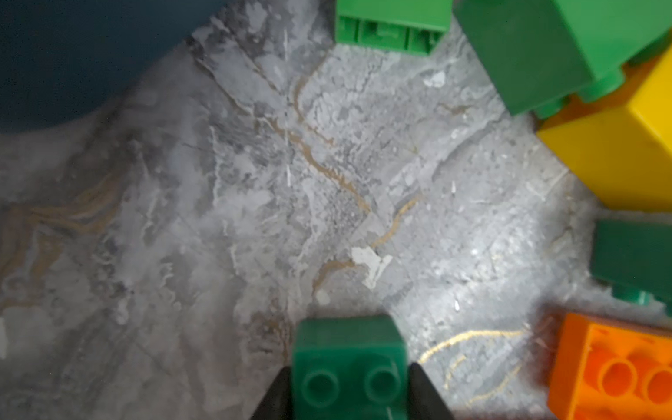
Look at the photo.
[request] Are the camera and point [624, 240] separated by more than 16 cm?
(a) Yes (b) No
[reply] (b) No
[request] Are the camera and point [604, 354] separated by more than 4 cm?
(a) Yes (b) No
[reply] (a) Yes
[request] Are the camera and point [90, 163] separated by more than 20 cm?
(a) No (b) Yes
[reply] (a) No
[request] Are the camera and point [659, 105] separated by more than 2.7 cm?
(a) No (b) Yes
[reply] (b) Yes
[request] Are the camera and point [288, 278] separated by more than 4 cm?
(a) No (b) Yes
[reply] (b) Yes
[request] Are the camera and point [221, 347] separated by more than 17 cm?
(a) Yes (b) No
[reply] (b) No
[request] Tell me the distance from the viewpoint to point [529, 256].
(a) 15.9 cm (b) 9.8 cm (c) 25.8 cm (d) 6.1 cm
[reply] (b) 9.8 cm
